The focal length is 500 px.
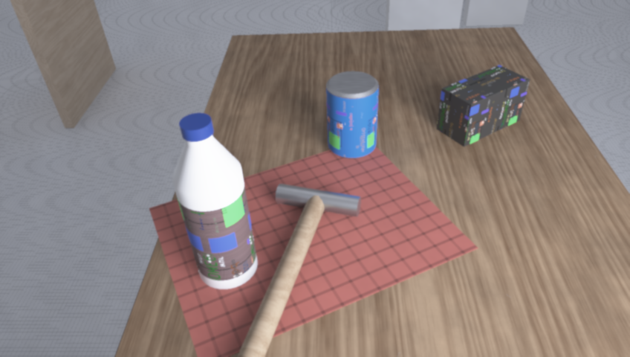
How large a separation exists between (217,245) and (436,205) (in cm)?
30.0

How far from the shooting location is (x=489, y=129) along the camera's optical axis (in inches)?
30.46

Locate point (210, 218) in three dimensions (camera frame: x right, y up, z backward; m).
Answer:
(-0.104, -0.040, -0.499)

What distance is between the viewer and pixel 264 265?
0.595 m

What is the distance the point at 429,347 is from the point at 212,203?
0.260 m

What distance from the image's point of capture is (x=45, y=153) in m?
2.233

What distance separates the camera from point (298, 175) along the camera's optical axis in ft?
2.367

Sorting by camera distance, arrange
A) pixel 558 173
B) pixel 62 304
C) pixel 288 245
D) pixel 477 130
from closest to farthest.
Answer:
pixel 288 245, pixel 558 173, pixel 477 130, pixel 62 304

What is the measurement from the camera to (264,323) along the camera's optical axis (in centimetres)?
50.3

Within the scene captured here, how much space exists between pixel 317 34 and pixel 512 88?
1.613 ft

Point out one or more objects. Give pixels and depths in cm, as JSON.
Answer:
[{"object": "box", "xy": [481, 104], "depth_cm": 72.5}, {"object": "hammer", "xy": [293, 258], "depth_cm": 56.8}, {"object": "bottle", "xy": [214, 206], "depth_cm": 49.0}, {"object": "can", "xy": [352, 114], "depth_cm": 69.3}]

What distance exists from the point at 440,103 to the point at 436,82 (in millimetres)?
165

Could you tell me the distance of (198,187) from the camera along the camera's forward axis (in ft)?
1.568

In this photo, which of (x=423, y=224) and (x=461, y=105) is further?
(x=461, y=105)

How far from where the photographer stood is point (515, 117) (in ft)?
2.616

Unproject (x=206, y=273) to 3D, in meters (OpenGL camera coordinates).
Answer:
(-0.122, -0.106, -0.559)

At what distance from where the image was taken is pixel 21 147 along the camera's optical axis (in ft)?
7.470

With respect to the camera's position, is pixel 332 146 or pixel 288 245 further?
pixel 332 146
